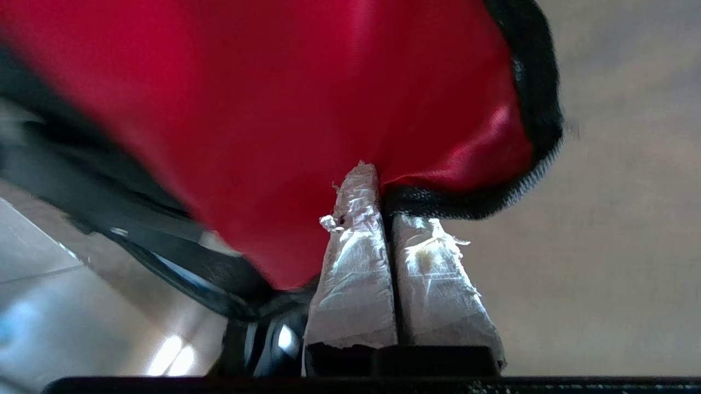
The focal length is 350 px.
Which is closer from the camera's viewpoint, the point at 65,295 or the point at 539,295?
the point at 539,295

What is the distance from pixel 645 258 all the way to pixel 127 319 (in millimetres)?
910

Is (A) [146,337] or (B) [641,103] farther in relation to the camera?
(A) [146,337]

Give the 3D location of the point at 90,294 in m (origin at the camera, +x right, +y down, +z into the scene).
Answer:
(-0.542, 0.198, 0.725)

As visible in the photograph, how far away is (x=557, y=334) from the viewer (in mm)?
489

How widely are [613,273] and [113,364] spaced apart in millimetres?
1165

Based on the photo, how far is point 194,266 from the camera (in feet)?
0.968

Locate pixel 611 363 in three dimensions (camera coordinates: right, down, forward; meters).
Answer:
(0.368, 0.234, 0.497)

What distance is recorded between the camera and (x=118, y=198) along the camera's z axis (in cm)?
26.0

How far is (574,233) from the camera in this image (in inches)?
14.70

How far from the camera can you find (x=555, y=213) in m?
0.363

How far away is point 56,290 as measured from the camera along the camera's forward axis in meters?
0.756

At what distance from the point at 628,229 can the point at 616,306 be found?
0.129 m

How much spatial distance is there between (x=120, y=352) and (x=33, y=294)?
0.238 m

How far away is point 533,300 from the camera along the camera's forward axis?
45.4 centimetres

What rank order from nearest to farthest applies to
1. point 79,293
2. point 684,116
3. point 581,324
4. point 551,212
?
point 684,116 → point 551,212 → point 581,324 → point 79,293

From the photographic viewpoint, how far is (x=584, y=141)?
311 millimetres

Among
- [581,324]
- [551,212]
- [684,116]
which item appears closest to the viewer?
[684,116]

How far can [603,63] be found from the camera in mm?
272

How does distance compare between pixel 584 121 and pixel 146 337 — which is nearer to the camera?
pixel 584 121

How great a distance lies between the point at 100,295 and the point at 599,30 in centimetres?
89.8

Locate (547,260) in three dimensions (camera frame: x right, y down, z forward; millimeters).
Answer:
(225, 71, 405)

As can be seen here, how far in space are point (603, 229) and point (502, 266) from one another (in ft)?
0.370
